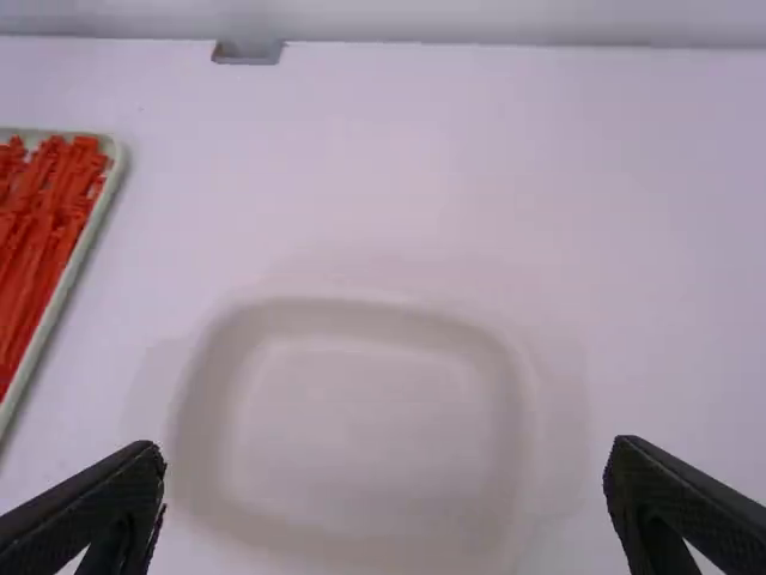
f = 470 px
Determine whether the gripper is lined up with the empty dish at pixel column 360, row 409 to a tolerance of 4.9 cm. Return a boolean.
false
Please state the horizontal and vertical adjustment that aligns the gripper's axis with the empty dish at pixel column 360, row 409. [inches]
left 0.6 in, down 4.3 in
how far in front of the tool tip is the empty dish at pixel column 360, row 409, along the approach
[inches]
5.8 in
